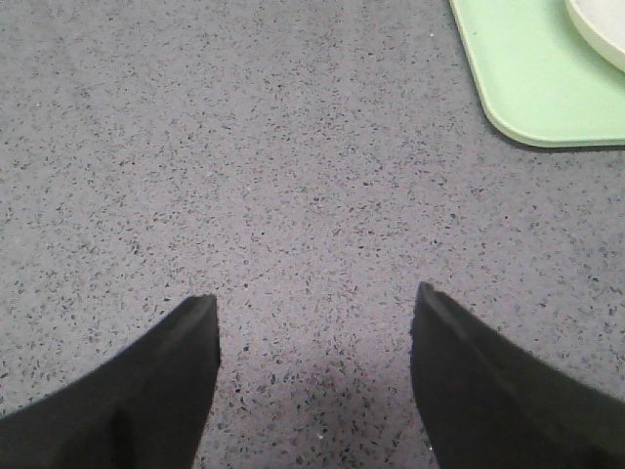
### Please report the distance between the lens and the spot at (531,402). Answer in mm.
70 mm.

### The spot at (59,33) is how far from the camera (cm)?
36.5 cm.

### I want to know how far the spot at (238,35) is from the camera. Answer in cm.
36.2 cm.

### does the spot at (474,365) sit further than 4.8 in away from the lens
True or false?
False.

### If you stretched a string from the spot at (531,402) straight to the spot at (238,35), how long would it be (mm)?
344 mm.

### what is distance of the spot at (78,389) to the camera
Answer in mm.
74 mm.

